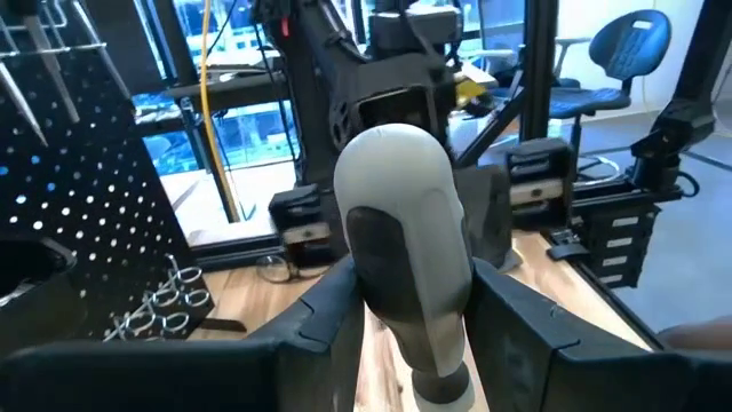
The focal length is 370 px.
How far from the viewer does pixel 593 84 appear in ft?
7.47

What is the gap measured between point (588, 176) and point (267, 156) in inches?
99.56

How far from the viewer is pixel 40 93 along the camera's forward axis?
317 millimetres

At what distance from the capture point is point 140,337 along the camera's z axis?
0.40 m

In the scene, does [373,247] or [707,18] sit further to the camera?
[707,18]

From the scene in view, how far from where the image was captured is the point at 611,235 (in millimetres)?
673

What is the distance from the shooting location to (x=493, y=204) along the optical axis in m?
0.20

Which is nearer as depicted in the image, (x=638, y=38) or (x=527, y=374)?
(x=527, y=374)

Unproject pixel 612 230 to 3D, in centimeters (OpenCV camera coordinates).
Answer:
(44.3, 3.8, 66.9)

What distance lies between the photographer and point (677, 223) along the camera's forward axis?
1820 millimetres

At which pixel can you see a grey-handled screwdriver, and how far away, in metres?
[403,258], 0.084 metres

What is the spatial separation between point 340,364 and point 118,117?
42.6 centimetres

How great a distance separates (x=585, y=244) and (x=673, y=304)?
1.06 meters

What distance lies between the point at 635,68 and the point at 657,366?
2.28m

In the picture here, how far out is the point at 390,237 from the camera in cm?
8.3

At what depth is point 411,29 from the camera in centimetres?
24.1

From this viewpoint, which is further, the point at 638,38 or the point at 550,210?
the point at 638,38

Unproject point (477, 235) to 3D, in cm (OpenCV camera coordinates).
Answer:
(5.6, 1.3, 19.2)
